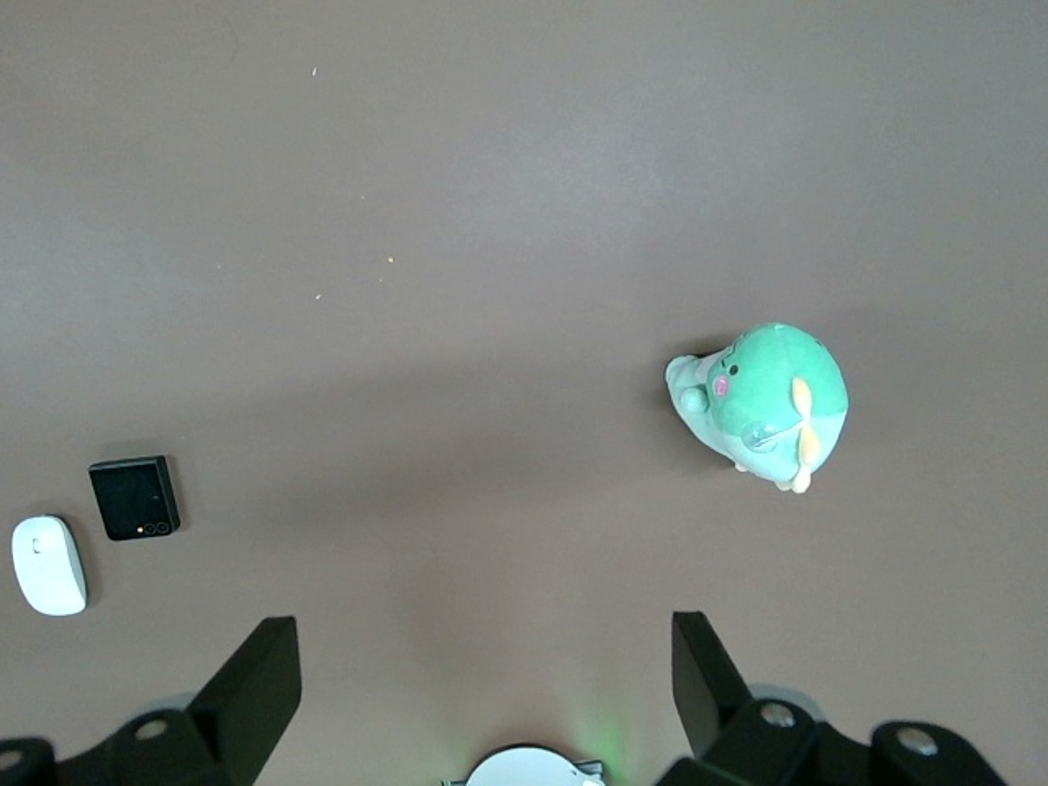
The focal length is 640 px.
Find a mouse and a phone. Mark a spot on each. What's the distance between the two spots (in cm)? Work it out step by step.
Mouse: pixel (48, 565), depth: about 65.9 cm
Phone: pixel (133, 496), depth: about 64.9 cm
Offset in the image plane: about 12.1 cm
Depth offset = 65.9 - 64.9 = 1.0 cm
Straight-line distance = sqrt(offset in the image plane^2 + depth offset^2) = sqrt(12.1^2 + 1.0^2) = 12.1 cm
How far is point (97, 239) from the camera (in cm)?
60.8
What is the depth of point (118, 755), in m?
0.097
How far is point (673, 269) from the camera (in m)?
0.616
